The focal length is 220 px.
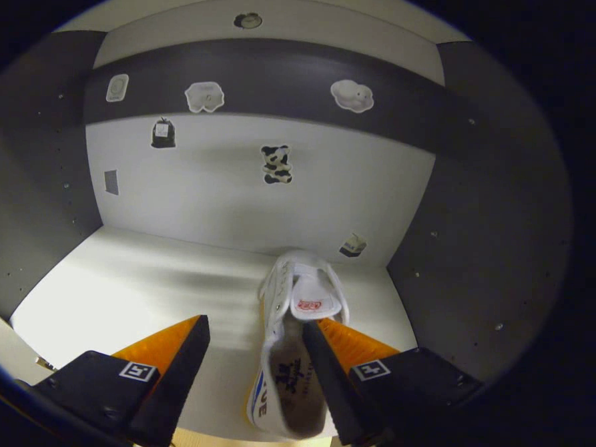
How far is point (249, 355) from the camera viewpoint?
6.15 inches

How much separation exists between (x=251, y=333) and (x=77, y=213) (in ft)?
1.043

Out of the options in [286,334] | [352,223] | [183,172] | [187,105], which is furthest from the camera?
[352,223]

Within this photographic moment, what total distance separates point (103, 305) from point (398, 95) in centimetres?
43.1

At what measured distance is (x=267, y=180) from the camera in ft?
0.795

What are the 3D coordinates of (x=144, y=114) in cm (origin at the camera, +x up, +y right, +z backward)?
(15.7, -17.9, -17.9)

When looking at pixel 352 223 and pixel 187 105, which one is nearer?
pixel 187 105

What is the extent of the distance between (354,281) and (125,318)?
28.6 centimetres

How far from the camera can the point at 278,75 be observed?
0.177 meters

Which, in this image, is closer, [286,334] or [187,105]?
[286,334]

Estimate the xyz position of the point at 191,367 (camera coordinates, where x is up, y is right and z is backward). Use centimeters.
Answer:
(-9.5, -5.5, -8.4)

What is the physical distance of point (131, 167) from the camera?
0.702ft

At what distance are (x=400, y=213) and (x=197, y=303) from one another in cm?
28.2

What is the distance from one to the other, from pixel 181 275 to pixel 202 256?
0.048 metres

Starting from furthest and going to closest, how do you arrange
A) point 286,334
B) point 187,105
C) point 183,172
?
point 183,172 > point 187,105 > point 286,334

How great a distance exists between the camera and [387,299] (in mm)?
256

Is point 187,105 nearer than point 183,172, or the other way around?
point 187,105

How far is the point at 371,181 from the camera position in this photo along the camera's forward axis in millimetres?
248

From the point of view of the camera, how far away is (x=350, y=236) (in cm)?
29.0

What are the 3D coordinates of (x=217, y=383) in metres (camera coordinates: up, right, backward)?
(-0.152, -0.056, -0.120)

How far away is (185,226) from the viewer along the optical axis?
0.269 m

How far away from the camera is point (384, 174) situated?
0.799 ft

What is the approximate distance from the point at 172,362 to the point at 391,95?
1.060 ft
